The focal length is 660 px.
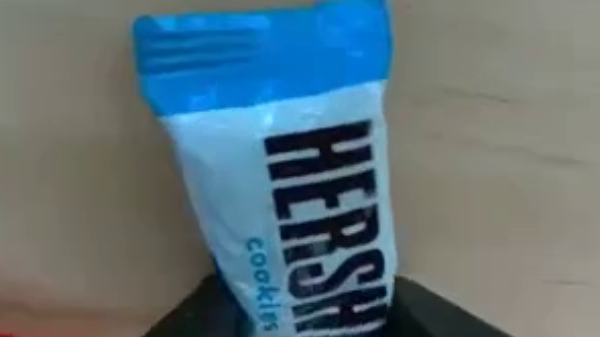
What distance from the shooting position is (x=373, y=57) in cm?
7.8

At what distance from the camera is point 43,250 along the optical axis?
103mm

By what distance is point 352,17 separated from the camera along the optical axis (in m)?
0.08

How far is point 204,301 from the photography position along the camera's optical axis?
0.09 m

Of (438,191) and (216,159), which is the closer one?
(216,159)

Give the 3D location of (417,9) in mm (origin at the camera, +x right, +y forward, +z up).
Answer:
(16, 92, 22)

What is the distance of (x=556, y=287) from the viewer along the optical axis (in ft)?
0.36

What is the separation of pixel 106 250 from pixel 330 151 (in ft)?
0.14

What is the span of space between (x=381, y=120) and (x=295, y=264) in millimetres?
22

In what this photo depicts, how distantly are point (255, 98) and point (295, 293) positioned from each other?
28 millimetres

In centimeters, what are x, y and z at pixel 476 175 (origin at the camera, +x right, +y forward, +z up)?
(2.7, 10.2, -0.1)

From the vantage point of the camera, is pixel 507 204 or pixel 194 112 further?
pixel 507 204

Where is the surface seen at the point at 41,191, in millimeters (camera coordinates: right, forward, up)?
(-40, 99, -4)

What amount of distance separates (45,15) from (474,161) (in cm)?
6.6

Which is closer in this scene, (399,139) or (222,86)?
(222,86)

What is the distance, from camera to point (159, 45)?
7.6 cm

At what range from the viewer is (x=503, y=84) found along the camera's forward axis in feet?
0.32

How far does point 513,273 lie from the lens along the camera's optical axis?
109mm

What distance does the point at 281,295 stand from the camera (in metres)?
0.09
